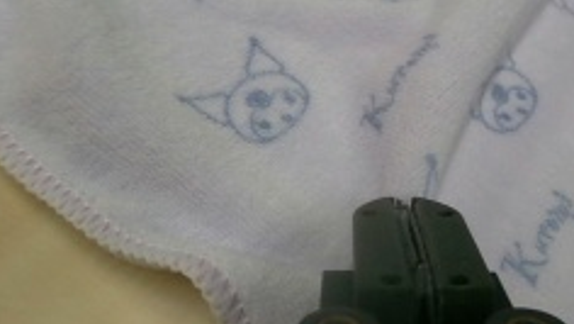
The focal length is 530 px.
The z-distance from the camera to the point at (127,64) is 17 cm.
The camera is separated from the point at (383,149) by 16 cm.
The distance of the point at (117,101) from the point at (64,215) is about 5 cm.
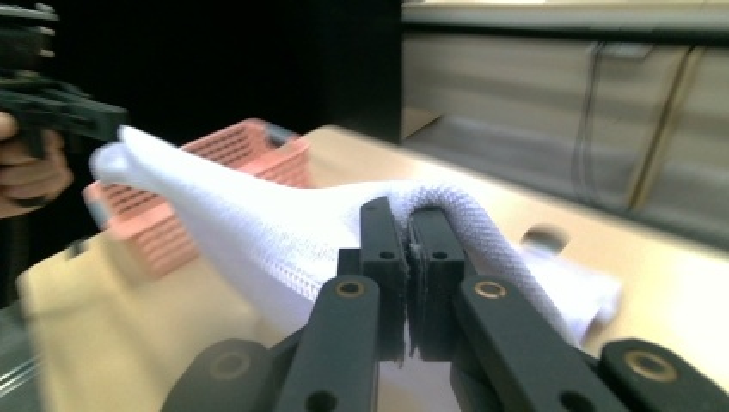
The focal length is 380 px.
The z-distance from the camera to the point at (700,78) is 113 cm.
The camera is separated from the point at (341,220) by 15 cm.
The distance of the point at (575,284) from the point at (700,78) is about 118 cm.
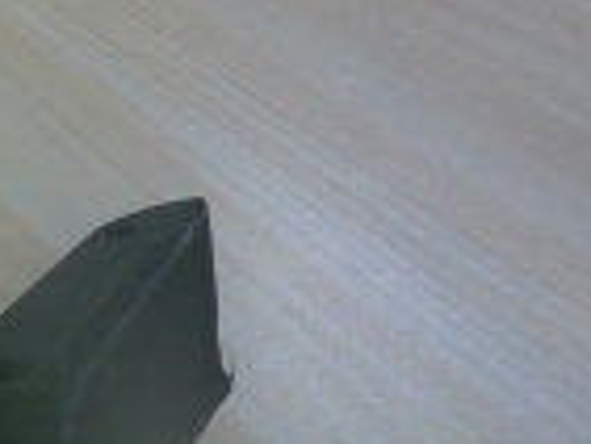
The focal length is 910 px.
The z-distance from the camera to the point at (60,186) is 20 cm.
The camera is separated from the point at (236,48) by 21 cm.
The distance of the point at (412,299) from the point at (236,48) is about 8 cm.
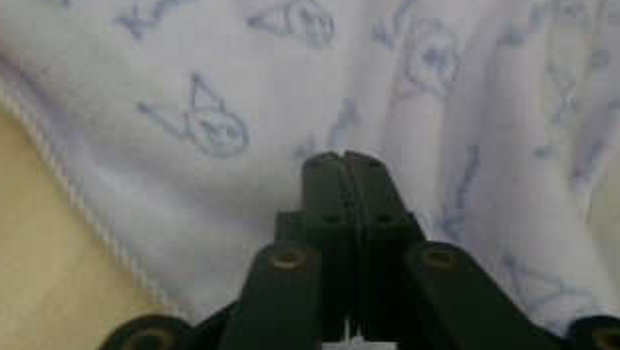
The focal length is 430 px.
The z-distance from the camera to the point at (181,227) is 10 cm.
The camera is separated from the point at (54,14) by 10 cm.
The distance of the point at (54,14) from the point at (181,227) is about 6 cm.
